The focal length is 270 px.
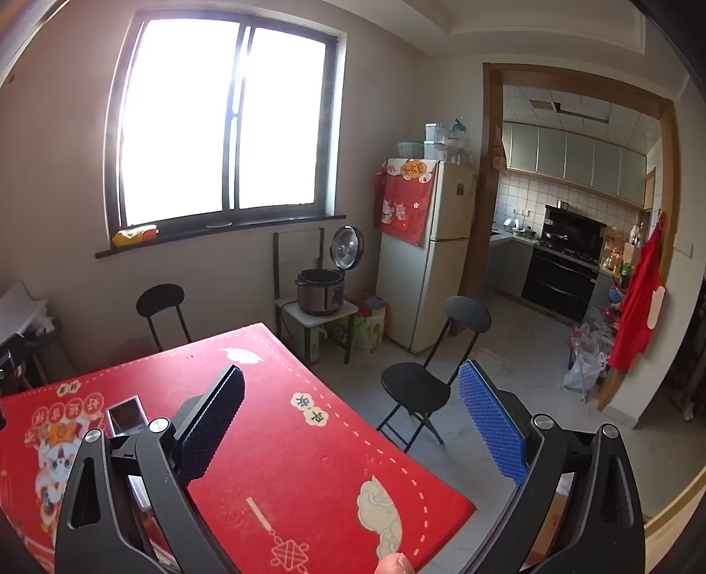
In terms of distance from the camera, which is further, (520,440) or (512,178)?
(512,178)

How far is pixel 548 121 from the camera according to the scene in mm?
2040

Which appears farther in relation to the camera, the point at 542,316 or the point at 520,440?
the point at 542,316

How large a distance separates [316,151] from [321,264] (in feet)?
2.64

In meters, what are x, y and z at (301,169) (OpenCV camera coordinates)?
(-0.313, -0.844, 1.687)

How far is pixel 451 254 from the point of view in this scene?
1.78 meters

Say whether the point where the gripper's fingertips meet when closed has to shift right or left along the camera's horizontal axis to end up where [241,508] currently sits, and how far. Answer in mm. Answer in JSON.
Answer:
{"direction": "left", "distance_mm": 177}

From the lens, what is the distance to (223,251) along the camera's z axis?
1.39m

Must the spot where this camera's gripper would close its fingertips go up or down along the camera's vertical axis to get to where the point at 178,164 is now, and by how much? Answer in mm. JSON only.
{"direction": "up", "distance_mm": 741}

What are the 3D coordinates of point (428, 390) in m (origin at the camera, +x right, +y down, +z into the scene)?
(0.329, 0.395, 1.035)

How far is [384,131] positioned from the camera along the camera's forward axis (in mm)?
1812

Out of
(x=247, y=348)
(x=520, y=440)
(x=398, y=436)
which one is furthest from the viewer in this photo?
(x=398, y=436)

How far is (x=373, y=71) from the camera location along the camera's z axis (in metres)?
1.52

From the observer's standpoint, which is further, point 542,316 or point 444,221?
point 542,316

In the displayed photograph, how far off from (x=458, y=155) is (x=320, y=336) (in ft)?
5.08

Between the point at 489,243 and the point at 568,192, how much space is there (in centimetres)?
189.3

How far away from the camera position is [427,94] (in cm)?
177.3

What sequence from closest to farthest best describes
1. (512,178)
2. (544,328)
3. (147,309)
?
(147,309) → (544,328) → (512,178)

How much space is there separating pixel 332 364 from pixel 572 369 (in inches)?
75.32

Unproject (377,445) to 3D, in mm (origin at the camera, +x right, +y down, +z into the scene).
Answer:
(57, 297, 477)

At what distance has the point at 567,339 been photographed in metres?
2.21

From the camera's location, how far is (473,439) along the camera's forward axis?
122.9 cm

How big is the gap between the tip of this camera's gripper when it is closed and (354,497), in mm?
391

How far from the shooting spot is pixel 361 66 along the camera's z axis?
1447 millimetres

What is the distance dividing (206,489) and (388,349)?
5.796ft

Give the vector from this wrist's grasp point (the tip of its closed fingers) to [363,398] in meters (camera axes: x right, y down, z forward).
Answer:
(0.091, 0.584, 1.409)

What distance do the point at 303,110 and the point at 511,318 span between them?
281.6 cm
